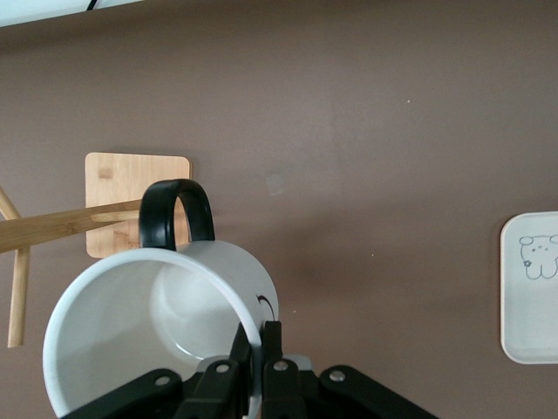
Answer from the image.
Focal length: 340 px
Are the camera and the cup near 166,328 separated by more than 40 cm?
no
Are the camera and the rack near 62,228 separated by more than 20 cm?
yes
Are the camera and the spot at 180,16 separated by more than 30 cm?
yes
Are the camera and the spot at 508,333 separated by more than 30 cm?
yes
